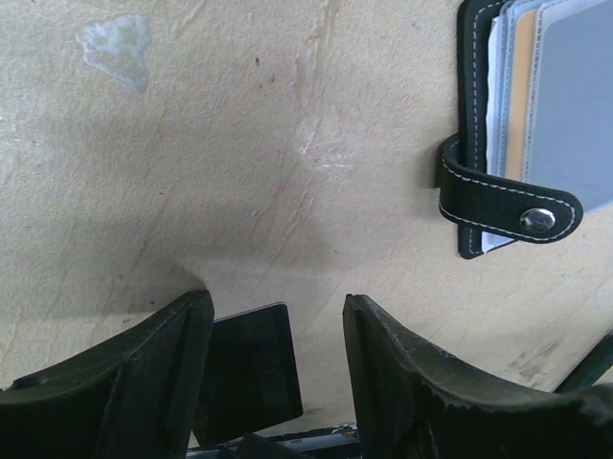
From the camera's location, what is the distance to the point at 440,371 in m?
0.08

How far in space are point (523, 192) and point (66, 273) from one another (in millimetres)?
144

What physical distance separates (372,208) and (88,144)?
0.307ft

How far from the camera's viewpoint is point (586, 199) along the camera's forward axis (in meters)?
0.17

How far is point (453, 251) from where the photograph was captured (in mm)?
178

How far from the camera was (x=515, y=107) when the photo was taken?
5.35 inches

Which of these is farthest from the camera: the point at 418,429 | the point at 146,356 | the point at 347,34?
the point at 347,34

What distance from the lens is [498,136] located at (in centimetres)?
14.1

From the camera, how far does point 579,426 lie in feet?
0.11

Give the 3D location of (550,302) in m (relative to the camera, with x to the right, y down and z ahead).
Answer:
(0.135, 0.040, 0.228)

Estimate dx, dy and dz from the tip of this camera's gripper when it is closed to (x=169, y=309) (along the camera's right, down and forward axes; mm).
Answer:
(-29, -3, -31)

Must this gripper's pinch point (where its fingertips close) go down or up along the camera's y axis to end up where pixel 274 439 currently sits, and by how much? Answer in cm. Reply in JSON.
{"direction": "down", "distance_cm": 8.7}

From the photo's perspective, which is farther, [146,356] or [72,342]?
[72,342]

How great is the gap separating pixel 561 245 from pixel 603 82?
8.8cm

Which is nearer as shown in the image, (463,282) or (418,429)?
(418,429)

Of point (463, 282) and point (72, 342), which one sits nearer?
point (72, 342)

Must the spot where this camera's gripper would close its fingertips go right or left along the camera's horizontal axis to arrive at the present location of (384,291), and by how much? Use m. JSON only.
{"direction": "right", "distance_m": 0.045}

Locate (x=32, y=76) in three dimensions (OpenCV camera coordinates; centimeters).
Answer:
(-6.5, -3.7, 9.6)

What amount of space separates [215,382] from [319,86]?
129 mm

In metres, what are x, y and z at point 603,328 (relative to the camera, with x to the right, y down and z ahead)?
(0.192, 0.064, 0.266)

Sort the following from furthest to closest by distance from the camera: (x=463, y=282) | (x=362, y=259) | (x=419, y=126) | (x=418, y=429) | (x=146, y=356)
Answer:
(x=463, y=282) > (x=362, y=259) > (x=419, y=126) > (x=146, y=356) > (x=418, y=429)

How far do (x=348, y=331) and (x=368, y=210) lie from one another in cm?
4.4

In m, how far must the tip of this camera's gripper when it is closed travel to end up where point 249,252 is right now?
0.02

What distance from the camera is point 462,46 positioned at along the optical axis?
125mm

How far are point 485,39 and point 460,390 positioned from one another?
0.10 meters

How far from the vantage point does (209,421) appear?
0.619 feet

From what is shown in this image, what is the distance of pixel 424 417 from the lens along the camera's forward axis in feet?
0.20
